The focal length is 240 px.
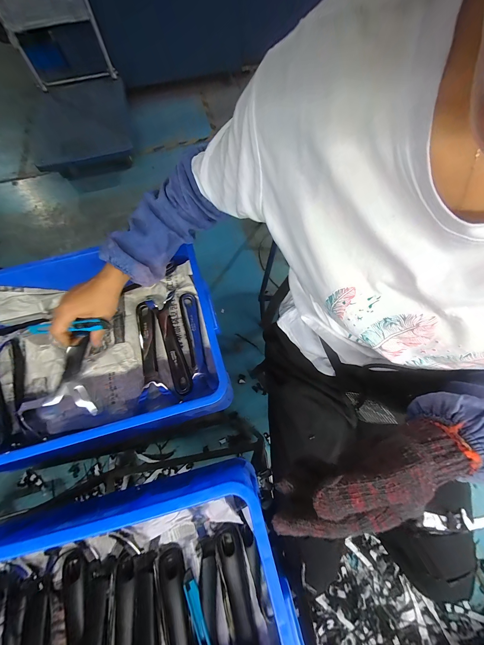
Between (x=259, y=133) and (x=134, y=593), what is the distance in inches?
25.14

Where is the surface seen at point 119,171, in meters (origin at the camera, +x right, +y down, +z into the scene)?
(-0.763, -0.939, 1.518)

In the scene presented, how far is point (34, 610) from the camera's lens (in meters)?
0.379

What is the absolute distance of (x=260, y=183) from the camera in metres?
0.254

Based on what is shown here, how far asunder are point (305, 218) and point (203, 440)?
0.941 meters

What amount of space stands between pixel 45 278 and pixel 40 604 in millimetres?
554

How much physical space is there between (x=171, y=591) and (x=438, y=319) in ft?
1.728

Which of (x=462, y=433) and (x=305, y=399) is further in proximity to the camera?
(x=305, y=399)

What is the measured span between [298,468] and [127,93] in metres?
2.213

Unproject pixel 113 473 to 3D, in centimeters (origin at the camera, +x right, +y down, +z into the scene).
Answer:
(-44.2, 51.9, 83.9)

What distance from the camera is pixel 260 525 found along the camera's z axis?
26.9 centimetres

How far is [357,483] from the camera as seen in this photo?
20.5 centimetres

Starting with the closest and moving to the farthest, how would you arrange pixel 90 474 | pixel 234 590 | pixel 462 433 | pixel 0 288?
pixel 462 433
pixel 234 590
pixel 0 288
pixel 90 474

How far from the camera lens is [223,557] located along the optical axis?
0.380 m

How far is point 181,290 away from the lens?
0.507m

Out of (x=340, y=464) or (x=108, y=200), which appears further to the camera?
(x=108, y=200)

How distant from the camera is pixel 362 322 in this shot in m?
0.278

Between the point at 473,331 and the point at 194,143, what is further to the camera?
the point at 194,143

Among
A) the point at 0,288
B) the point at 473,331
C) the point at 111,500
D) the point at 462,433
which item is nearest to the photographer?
the point at 473,331

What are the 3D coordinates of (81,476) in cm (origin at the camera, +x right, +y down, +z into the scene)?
(-61.4, 59.0, 93.5)

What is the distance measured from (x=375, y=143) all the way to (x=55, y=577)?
699 mm

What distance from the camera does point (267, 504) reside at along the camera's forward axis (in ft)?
1.421

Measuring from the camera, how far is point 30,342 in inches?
18.99
